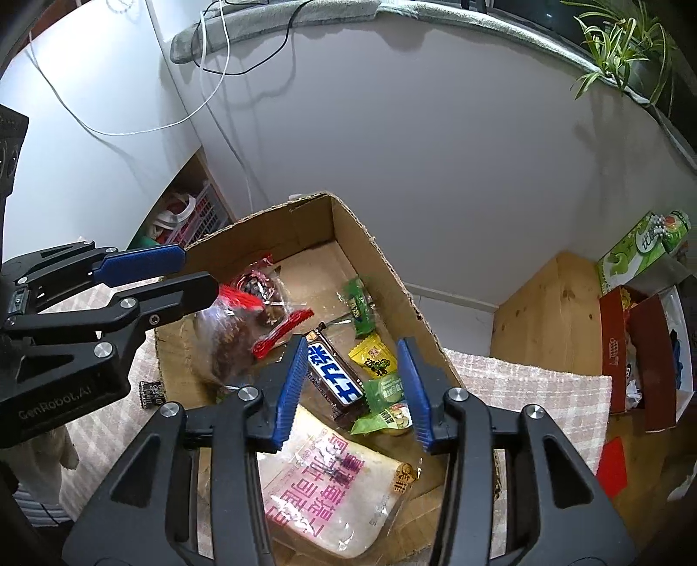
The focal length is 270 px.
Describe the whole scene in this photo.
A robot's black gripper fingers with blue pads reach over an open cardboard box holding assorted wrapped snacks, while another similar gripper comes in from the left. The box sits on a pale checked cloth near a plain light wall. Around it are white cables, a green leafy plant at the top right, and other boxes on a wooden surface at the right.
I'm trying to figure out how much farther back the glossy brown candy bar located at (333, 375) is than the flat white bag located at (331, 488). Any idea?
6.0 centimeters.
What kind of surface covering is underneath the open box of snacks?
A checked cloth
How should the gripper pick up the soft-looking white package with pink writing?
Gently, without squeezing hard
